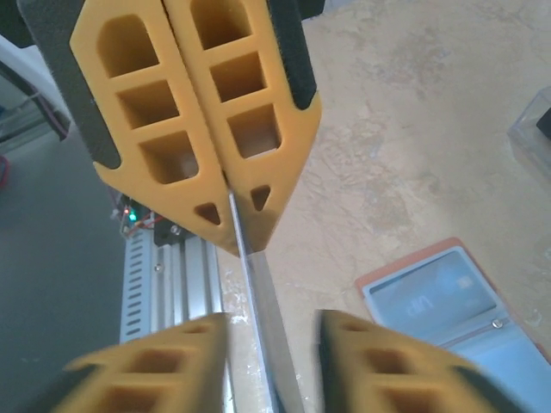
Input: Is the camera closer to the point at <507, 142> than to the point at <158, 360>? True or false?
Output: False
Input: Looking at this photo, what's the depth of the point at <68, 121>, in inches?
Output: 27.0in
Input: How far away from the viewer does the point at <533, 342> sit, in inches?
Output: 10.1in
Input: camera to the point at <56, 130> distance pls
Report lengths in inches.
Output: 26.5in
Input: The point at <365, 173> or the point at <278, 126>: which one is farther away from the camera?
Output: The point at <365, 173>
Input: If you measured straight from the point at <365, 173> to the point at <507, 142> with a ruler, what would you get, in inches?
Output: 5.8in
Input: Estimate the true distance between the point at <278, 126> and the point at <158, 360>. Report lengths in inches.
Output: 2.3in
